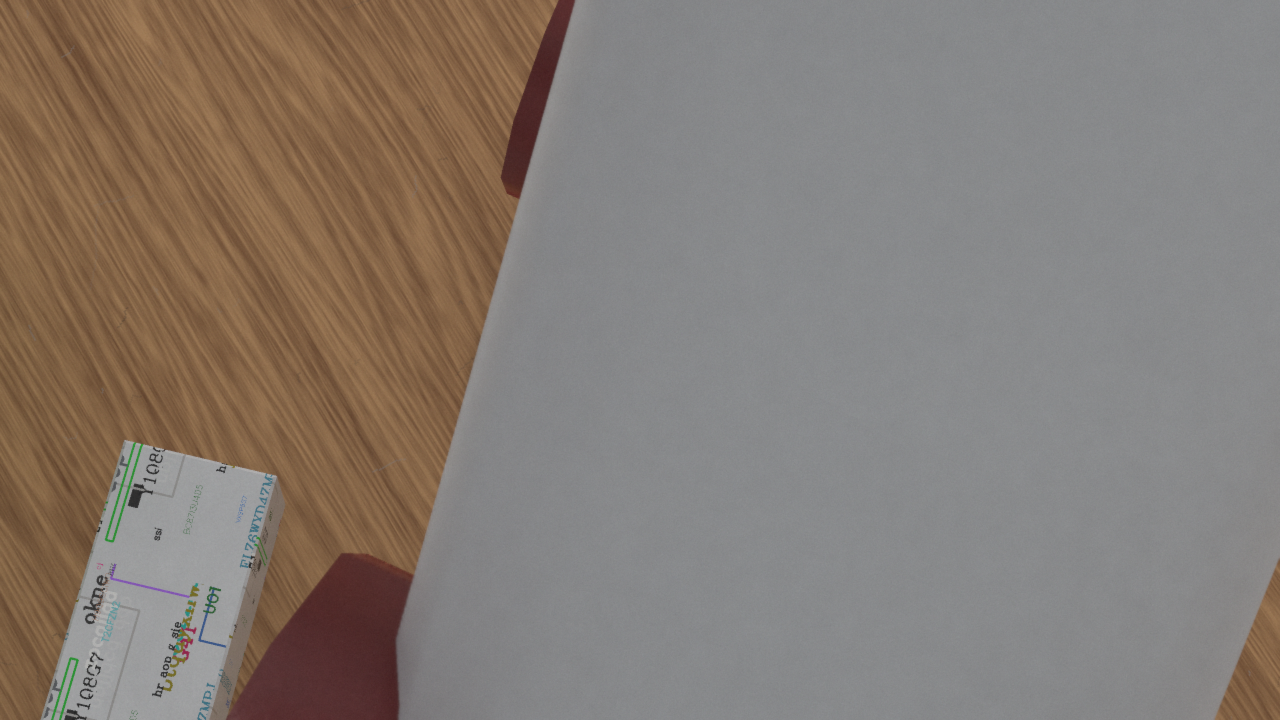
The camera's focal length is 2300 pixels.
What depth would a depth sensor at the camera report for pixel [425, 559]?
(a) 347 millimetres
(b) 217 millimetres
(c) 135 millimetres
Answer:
(b)
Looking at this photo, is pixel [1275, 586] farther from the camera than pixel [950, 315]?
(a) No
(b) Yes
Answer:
(b)
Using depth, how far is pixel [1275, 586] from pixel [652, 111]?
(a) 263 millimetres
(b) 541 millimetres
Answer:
(b)
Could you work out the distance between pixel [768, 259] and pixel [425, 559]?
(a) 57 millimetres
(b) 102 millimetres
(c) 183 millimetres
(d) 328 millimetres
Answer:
(a)
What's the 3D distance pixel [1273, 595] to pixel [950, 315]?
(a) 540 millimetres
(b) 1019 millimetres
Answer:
(a)
